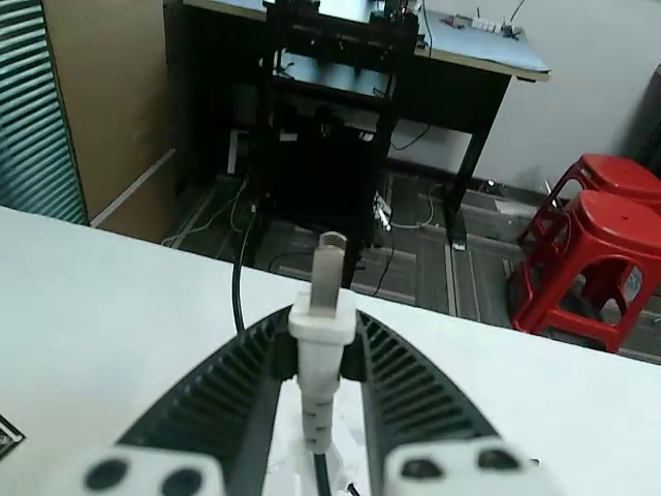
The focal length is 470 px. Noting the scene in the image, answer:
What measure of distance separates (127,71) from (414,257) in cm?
110.5

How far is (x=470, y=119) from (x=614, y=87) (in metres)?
0.69

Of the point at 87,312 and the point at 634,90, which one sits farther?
the point at 634,90

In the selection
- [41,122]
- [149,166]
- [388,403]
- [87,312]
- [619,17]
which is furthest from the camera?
[619,17]

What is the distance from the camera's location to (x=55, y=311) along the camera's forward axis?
42.2cm

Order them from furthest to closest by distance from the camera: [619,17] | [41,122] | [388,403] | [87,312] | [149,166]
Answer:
[619,17] > [149,166] > [41,122] > [87,312] > [388,403]

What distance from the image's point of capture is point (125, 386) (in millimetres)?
376

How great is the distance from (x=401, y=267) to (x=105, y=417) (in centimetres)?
137.2

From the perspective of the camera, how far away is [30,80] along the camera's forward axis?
751mm

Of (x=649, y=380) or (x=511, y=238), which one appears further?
(x=511, y=238)

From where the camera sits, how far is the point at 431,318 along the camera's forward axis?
476mm

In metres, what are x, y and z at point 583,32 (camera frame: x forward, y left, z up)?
(1.772, -0.972, 0.788)

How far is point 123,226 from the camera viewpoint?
1.16 meters

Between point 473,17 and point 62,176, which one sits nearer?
point 62,176

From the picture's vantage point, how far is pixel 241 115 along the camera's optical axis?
1756 mm

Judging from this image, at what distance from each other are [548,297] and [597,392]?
106.7 centimetres

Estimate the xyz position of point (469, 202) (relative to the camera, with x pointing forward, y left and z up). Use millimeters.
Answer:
(2096, -644, 177)

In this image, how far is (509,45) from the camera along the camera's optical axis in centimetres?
147.5

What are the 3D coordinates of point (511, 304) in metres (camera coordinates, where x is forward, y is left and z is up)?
(1.580, -0.627, -0.210)

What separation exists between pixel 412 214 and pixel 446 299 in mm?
489

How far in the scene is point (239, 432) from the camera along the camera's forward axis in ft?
0.28

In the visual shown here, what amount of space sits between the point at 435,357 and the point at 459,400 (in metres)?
0.36

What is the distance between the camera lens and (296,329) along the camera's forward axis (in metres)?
0.12
